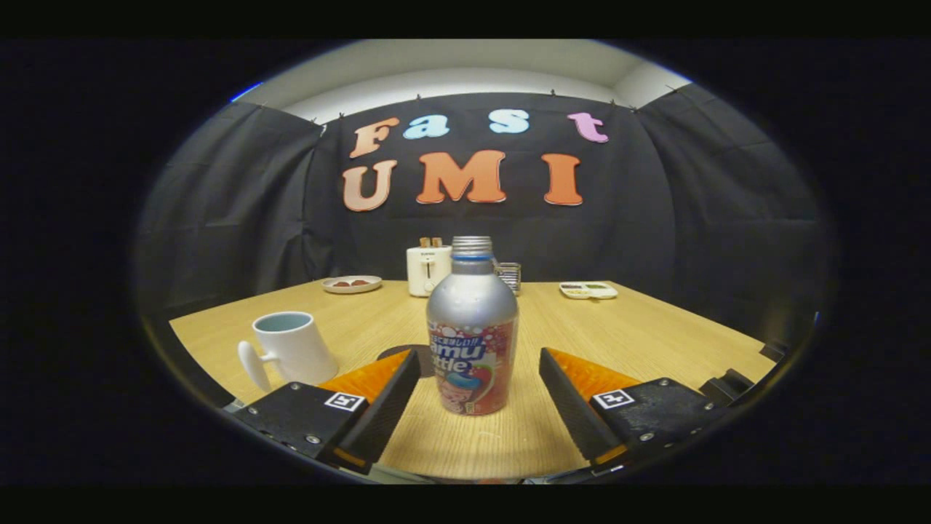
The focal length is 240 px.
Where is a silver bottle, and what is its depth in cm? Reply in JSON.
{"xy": [472, 327], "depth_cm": 14.9}
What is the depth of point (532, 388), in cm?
21.8
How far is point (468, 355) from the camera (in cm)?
15.4
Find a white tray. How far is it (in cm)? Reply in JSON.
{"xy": [588, 291], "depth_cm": 59.0}
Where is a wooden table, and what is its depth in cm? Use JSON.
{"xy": [654, 327], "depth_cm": 32.5}
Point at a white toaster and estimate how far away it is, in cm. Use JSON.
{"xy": [428, 269], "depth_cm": 65.7}
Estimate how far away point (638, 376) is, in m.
0.20
